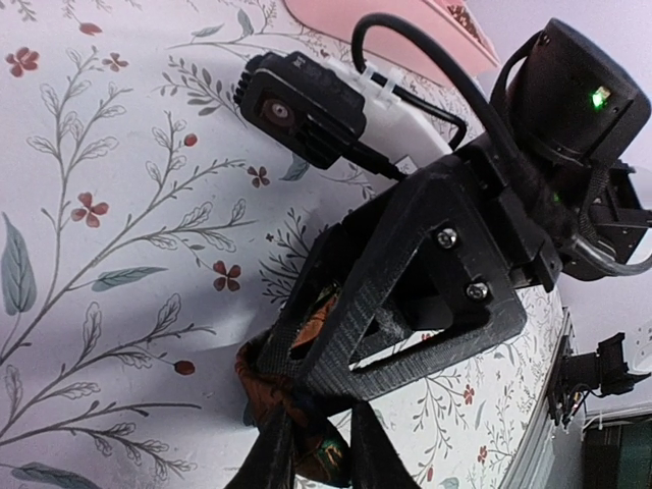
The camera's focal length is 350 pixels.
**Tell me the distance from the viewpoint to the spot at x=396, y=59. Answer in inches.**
12.5

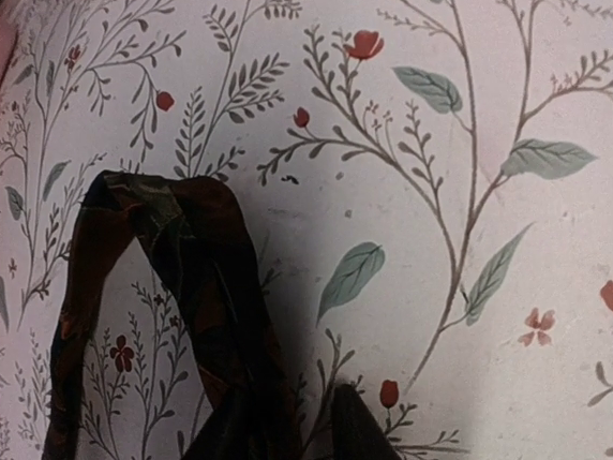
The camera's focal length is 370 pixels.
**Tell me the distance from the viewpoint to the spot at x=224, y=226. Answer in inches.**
4.0

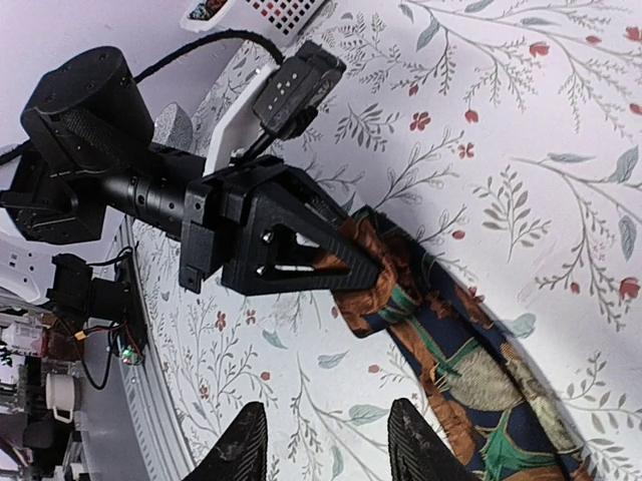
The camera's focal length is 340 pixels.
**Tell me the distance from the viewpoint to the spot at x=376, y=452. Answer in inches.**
7.2

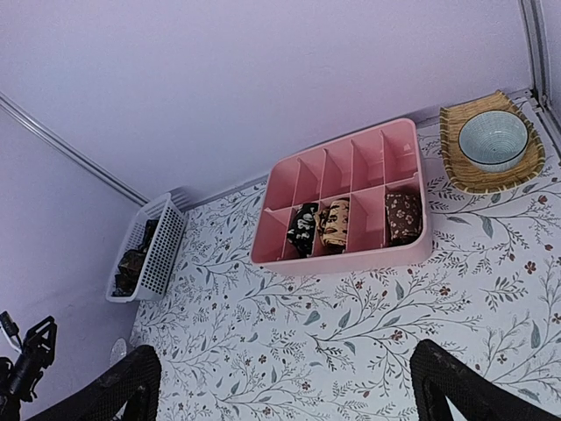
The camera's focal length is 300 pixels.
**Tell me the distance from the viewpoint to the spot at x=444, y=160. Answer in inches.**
16.6

